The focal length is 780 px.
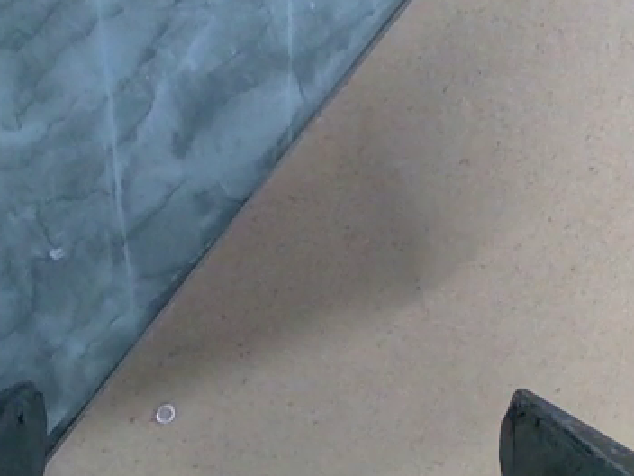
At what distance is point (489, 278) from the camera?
0.613 ft

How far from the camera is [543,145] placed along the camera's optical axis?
0.183 metres

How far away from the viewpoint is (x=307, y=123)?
0.518 ft

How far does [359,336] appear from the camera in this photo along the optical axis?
0.176m

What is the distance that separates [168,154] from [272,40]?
0.095 feet

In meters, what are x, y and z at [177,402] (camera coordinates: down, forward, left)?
(0.035, 0.162, 0.030)

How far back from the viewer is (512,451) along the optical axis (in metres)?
0.137

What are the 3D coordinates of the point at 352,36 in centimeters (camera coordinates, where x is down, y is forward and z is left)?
(-3.9, 15.7, -0.7)

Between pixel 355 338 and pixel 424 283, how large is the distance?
20 millimetres

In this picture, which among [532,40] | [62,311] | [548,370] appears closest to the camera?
[62,311]

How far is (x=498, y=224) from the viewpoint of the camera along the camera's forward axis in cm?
18.4

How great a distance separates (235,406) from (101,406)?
0.029 m

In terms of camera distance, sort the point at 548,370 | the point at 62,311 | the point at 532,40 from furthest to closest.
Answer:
the point at 548,370 → the point at 532,40 → the point at 62,311

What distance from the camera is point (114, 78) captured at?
0.139m

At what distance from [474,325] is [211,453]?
0.230ft

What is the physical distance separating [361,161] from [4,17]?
0.073m

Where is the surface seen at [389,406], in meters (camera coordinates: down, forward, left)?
(0.041, 0.185, -0.018)

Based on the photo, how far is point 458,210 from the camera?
0.583 ft

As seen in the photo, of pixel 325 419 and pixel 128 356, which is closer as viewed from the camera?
pixel 128 356

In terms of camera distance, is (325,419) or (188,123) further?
(325,419)

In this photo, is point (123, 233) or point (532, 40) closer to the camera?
point (123, 233)

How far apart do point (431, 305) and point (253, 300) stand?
0.147ft

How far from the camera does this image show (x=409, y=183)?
17.1cm
